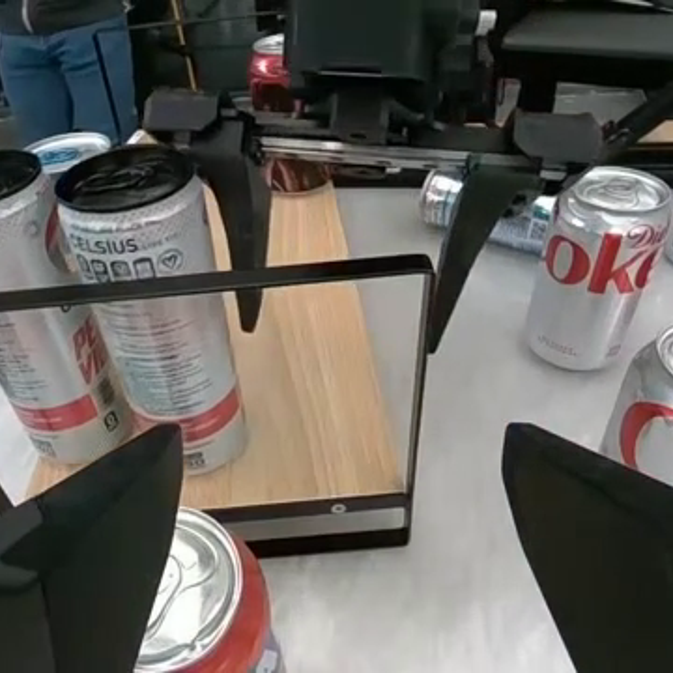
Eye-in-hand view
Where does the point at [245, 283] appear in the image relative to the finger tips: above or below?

above

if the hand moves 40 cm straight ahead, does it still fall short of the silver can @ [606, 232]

no

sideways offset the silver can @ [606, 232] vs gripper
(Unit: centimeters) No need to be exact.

17 cm right

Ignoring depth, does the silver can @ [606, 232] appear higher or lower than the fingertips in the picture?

higher

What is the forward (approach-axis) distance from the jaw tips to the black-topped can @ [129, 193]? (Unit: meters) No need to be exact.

0.13 m

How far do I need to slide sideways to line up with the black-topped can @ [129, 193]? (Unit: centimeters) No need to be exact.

7 cm left

